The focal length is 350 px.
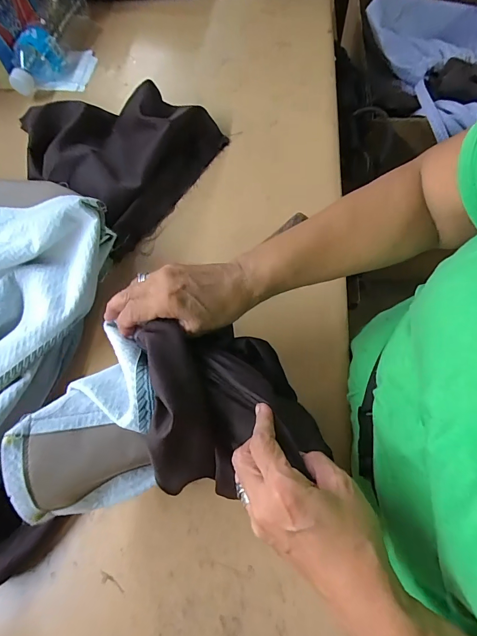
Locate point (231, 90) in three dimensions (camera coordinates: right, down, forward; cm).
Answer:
(-1.0, -33.7, 52.0)

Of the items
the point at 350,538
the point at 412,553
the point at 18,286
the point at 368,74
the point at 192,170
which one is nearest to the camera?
the point at 350,538

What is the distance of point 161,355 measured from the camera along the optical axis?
0.264m

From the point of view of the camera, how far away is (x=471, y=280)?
0.206 meters

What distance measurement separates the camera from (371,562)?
18.3 cm

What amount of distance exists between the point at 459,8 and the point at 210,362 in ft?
3.255

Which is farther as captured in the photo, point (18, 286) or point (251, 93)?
point (251, 93)

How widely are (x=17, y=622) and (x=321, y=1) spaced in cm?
93.0

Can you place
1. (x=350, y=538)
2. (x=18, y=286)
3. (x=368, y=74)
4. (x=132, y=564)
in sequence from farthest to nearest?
(x=368, y=74) > (x=18, y=286) > (x=132, y=564) > (x=350, y=538)

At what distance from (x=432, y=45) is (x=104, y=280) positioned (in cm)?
85.2

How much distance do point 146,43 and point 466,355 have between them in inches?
26.31

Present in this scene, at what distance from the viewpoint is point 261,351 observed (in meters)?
0.313

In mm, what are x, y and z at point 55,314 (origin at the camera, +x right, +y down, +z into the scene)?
(-181, -4, 347)

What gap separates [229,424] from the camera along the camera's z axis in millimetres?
267

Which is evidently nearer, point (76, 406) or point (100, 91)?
point (76, 406)

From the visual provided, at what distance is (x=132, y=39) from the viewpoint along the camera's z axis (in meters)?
0.612

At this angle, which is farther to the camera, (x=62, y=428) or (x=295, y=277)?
(x=295, y=277)

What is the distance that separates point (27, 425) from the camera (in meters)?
0.249

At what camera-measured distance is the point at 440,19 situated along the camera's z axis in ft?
2.454

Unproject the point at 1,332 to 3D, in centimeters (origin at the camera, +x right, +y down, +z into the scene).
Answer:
(-24.4, 1.5, 35.9)

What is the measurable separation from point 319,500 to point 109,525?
241 millimetres

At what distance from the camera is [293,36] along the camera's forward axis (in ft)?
1.913

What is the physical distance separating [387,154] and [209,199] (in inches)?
12.97
